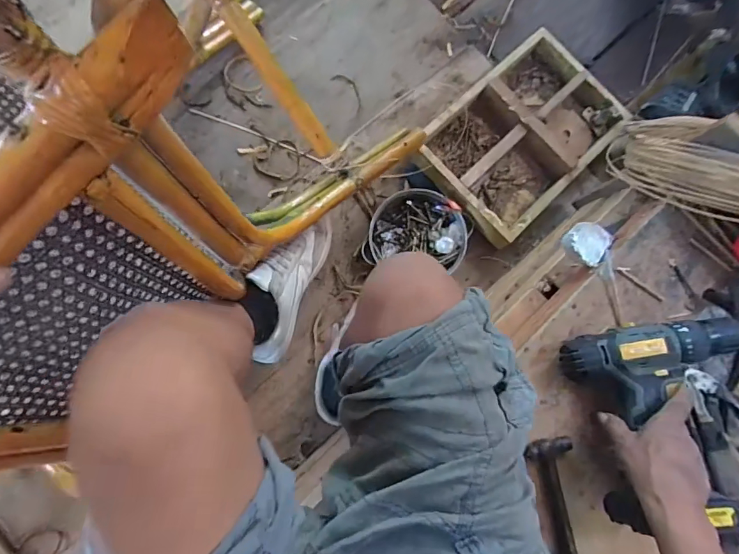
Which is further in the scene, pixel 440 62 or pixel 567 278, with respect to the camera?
pixel 440 62

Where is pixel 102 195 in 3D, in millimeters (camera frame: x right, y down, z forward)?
(-174, -53, 290)

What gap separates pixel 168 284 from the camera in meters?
0.456

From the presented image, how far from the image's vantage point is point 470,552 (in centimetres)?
34.1

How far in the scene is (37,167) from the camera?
250 millimetres

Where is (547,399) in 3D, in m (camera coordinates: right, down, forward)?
(0.212, 0.146, 0.527)

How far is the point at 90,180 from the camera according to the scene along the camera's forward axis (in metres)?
0.278

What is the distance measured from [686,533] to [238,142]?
0.823m

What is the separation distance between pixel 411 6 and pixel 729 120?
1.956 ft

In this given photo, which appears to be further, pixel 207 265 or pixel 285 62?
pixel 285 62

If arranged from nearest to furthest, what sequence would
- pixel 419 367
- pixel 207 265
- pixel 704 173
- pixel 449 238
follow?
1. pixel 419 367
2. pixel 207 265
3. pixel 704 173
4. pixel 449 238

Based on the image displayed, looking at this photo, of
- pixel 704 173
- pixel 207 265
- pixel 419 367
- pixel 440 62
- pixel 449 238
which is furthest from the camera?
pixel 440 62

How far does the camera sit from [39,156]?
9.72 inches

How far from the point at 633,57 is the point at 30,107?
108.9 cm

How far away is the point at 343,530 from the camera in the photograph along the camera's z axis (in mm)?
346

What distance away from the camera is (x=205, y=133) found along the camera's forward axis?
81.9 cm

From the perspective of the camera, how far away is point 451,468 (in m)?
0.351

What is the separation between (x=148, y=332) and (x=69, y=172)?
107 millimetres

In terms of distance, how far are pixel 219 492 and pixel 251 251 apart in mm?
378

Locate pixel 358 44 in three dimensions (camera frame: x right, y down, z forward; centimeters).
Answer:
(-2.1, -46.3, 88.1)

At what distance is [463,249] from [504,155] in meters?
0.217

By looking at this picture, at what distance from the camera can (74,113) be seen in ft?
0.796

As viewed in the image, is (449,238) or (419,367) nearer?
(419,367)
